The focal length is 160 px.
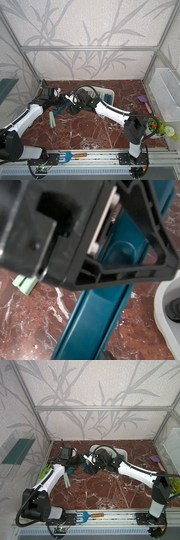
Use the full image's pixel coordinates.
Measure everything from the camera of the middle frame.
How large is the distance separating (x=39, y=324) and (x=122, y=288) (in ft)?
0.78

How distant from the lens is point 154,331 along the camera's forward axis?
0.28 m

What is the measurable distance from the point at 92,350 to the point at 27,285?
234 millimetres

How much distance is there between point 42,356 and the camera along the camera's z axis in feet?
0.88

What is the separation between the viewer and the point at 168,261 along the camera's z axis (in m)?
0.11

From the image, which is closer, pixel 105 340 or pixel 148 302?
pixel 105 340

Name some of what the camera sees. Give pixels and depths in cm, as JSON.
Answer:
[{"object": "teal tray", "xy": [94, 320], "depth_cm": 10.0}, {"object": "box", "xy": [177, 357], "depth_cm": 20.0}]

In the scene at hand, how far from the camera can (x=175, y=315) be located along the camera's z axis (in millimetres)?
258

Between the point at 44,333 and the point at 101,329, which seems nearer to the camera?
the point at 101,329

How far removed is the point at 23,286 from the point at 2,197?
0.27 meters

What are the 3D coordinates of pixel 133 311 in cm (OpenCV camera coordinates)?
(6.8, 6.5, 29.1)

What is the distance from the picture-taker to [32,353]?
271 millimetres

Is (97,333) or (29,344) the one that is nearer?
(97,333)

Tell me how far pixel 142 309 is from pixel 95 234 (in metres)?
0.25

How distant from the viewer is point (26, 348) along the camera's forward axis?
27.4 centimetres

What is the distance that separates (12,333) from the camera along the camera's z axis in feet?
0.93

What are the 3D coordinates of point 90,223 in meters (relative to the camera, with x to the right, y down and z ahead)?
(-0.001, -0.017, 0.062)

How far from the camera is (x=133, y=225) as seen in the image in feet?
0.36
